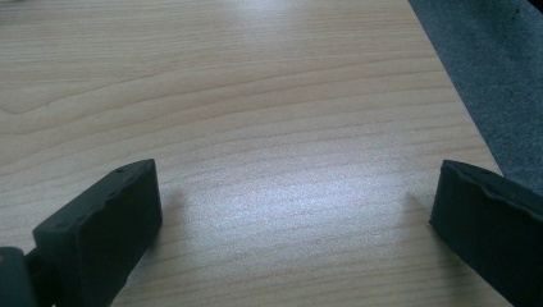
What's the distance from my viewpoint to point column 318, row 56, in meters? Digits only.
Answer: 0.136
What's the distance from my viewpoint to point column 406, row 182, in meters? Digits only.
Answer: 0.106
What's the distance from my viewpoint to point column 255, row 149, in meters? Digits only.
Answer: 0.113
